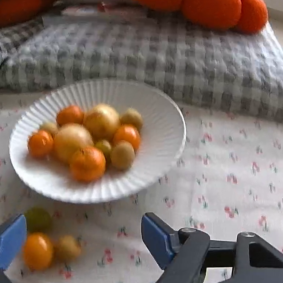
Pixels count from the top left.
Q1. I'd like the distance from the camera to the cherry-print cloth seen at x=249, y=199.
A1. Around 29.3 cm

Q2. How far away does the white plate seen at x=162, y=126 sit from the point where this was shot?
A2. Around 33.1 cm

Q3. What's the straight distance from the white plate seen at x=162, y=126 over to the cherry-print cloth seen at x=249, y=199?
A3. Around 13.7 cm

Q4. Which is at less depth: the spot at pixel x=131, y=202 or the spot at pixel x=218, y=62?
A4. The spot at pixel x=131, y=202

Q5. How far from the camera would you say the spot at pixel x=32, y=98 is?
A5. Around 43.0 cm

Q6. Not the pixel distance, the real one: how far is the spot at pixel x=112, y=120 from the spot at pixel x=76, y=21?
A6. Around 31.0 cm

Q7. Is the spot at pixel x=5, y=107 less than 100 cm from the camera?
A7. Yes

